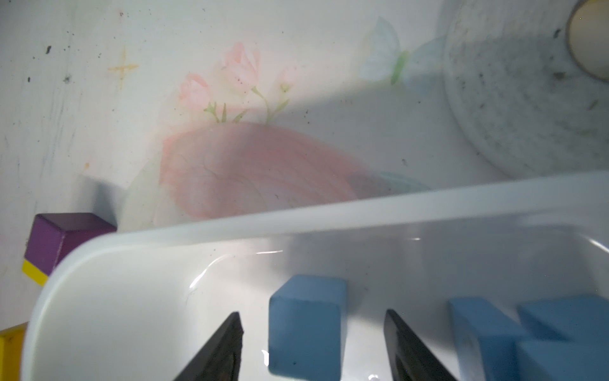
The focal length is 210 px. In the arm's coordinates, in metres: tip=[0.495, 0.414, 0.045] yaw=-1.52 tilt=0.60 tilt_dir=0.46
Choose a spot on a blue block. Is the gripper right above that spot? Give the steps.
Blue block: at (306, 326)
Going straight down, the gripper lands at: (309, 320)
Gap right in the image ≈ 0.003 m
Gap up in the image ≈ 0.003 m
Image right, in the arm's axes = (cos(yaw), sin(yaw)) = (cos(-1.52), sin(-1.52)) = (0.051, -0.999)
Image up, in the arm's axes = (-sin(yaw), cos(yaw)) = (0.999, 0.051)
Move = gap right × image right + gap up × image up = 0.003 × (0.051, -0.999) + 0.003 × (0.999, 0.051) = (0.003, -0.003) m
New position = tip + move = (0.495, 0.414) + (0.003, -0.003) = (0.498, 0.411) m
Distance to move = √(0.003² + (-0.003)²) = 0.004 m
Lined up (within 0.02 m)? 0.004 < 0.02, so yes
